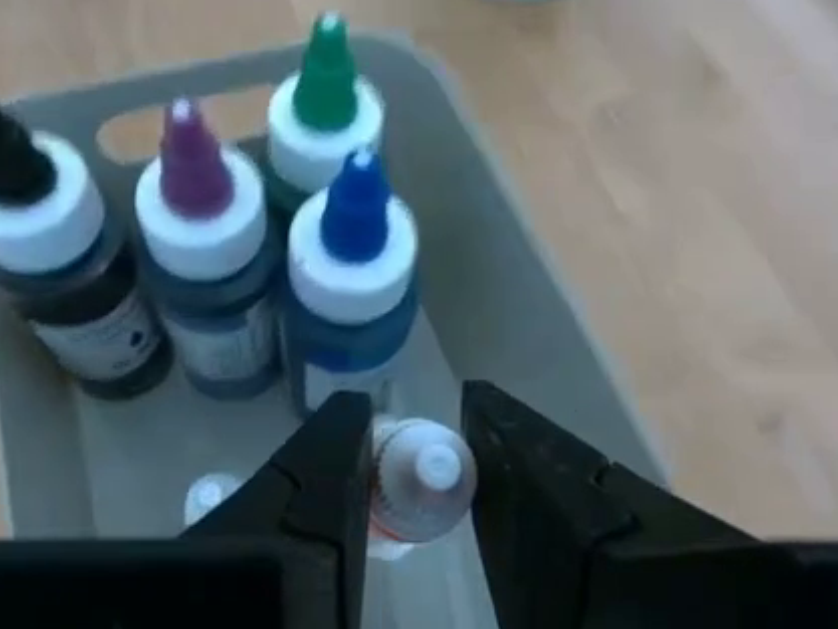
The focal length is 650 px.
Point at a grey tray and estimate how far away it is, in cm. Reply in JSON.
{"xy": [101, 459], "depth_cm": 20.7}
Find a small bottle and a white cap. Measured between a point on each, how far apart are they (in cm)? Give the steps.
Small bottle: pixel (53, 242), depth ≈ 13.6 cm
White cap: pixel (427, 475), depth ≈ 8.8 cm
Gap across the image ≈ 8.1 cm
Depth gap = 13.6 − 8.8 = 4.8 cm
Total distance = √(gap across the image² + depth gap²) = √(8.1² + 4.8²) = 9.4 cm
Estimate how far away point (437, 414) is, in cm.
22.1
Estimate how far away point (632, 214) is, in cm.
26.9
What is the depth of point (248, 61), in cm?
18.4
